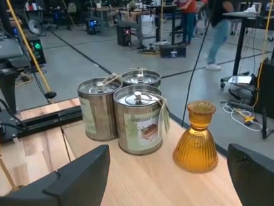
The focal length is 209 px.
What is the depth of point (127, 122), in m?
0.309
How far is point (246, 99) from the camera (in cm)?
257.7
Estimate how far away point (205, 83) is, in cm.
317.6
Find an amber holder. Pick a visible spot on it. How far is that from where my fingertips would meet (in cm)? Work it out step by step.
Where the fingertips would meet: at (170, 152), depth ~ 10.9 cm
Amber holder: at (197, 138), depth ~ 30.0 cm
Forward = object depth - fingertip depth = 30.0 - 10.9 = 19.1 cm
Right of the fingertips ~ 5.7 cm
Down from the fingertips ~ 1.2 cm
Total distance = sqrt(forward**2 + right**2 + down**2) = sqrt(19.1**2 + 5.7**2 + 1.2**2) = 20.0 cm
